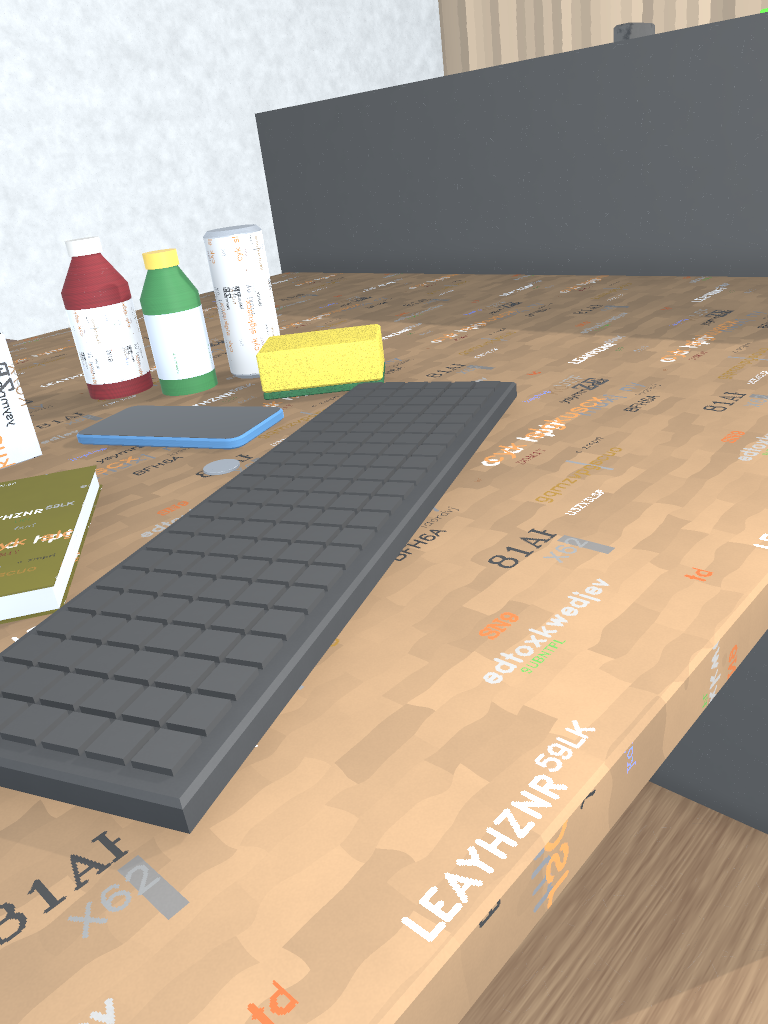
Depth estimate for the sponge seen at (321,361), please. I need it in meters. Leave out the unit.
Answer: 0.669
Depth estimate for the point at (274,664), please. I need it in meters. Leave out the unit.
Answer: 0.300
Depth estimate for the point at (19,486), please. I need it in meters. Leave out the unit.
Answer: 0.515
